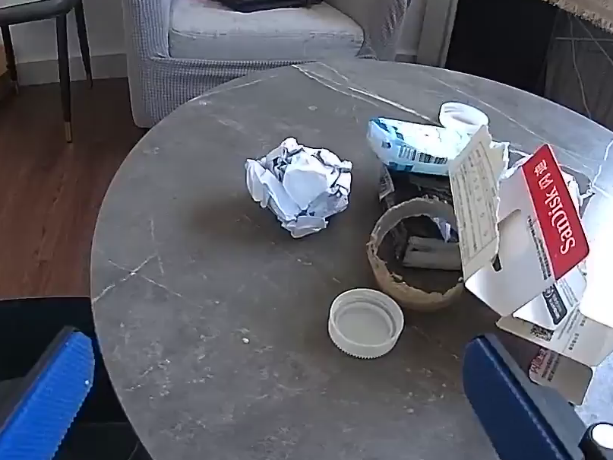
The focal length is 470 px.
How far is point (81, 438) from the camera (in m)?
0.60
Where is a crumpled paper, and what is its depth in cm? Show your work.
Pixel: (298, 186)
Opposite edges: (270, 152), (336, 214)
Size in pixels = sqrt((336 - 270)^2 + (214 - 152)^2) = 91 px
Real size: about 4.6 cm
Distance = focal length * real size / size in pixels = 470 * 4.6 / 91 = 23.8 cm
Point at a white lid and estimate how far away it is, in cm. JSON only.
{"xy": [366, 323], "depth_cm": 19.1}
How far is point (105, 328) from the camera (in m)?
0.18
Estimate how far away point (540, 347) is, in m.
0.18
